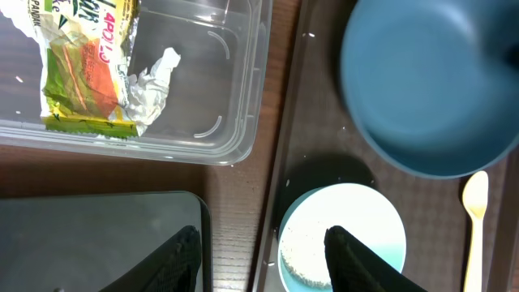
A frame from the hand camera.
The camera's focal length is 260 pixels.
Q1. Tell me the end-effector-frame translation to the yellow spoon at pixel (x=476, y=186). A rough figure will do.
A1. Right 246mm; down 100mm; forward 176mm.

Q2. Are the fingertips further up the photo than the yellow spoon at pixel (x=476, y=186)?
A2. No.

